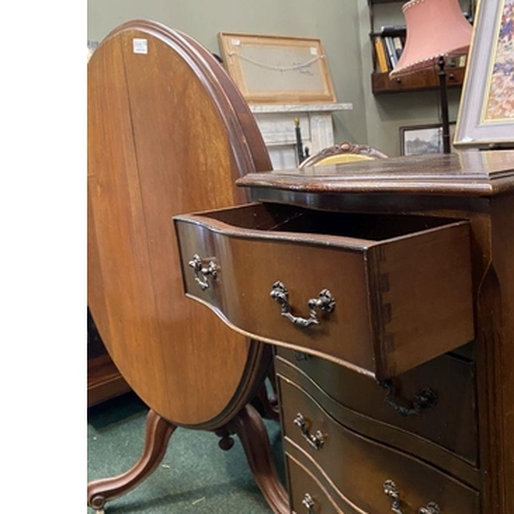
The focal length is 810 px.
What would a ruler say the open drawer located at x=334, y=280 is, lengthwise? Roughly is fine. The physical length of the open drawer located at x=334, y=280 comes to roughly 0.4 m.
